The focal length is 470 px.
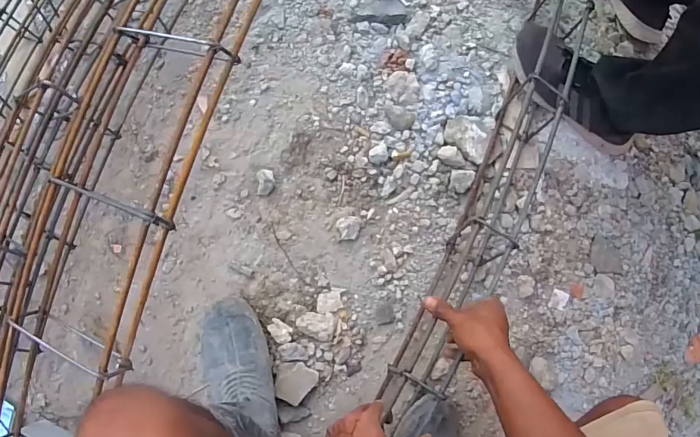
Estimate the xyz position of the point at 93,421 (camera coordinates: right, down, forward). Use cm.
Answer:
(-15.7, 12.7, 23.7)

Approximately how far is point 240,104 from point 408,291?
39.5cm

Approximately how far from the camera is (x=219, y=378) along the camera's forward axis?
1.963 ft

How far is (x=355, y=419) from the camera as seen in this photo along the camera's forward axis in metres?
0.514

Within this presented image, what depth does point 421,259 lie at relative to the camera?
69.0cm

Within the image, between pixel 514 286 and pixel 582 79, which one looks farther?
pixel 514 286

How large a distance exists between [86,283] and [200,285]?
0.200m

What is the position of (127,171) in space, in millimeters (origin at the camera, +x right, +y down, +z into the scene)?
(-362, -81, 701)

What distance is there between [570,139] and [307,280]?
1.599 ft

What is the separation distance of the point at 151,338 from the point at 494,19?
78.1 centimetres

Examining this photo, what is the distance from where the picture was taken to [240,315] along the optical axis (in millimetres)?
607

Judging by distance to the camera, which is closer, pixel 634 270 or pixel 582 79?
pixel 582 79

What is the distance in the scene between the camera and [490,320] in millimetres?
480

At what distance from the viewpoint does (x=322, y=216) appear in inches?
27.37

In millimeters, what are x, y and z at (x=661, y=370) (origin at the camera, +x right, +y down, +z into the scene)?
(548, 250, 640)

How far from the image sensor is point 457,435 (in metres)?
0.646

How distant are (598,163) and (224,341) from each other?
2.156ft

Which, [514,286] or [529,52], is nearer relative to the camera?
[529,52]

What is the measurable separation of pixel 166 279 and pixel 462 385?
486 millimetres

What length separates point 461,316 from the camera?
19.65 inches

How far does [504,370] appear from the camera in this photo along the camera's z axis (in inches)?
16.73
